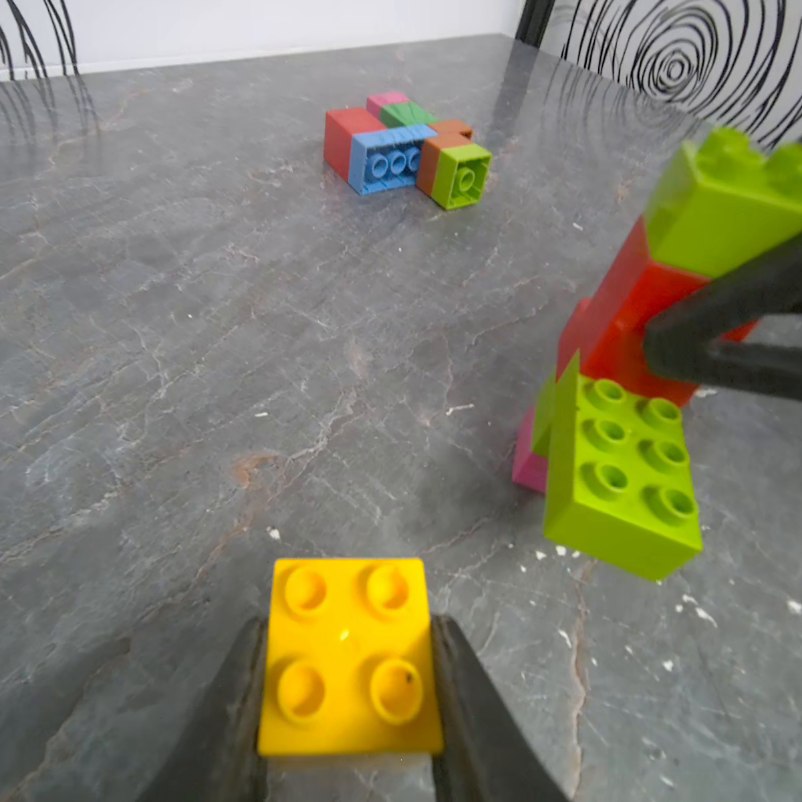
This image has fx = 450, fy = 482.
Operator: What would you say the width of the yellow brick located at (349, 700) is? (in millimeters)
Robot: I'd estimate 31 millimeters.
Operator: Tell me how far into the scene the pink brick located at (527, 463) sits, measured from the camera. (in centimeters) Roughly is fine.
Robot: About 18 centimeters.
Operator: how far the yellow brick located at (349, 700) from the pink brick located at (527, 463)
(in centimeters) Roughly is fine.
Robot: approx 12 centimeters
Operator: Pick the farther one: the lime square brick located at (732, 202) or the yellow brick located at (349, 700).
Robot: That would be the lime square brick.
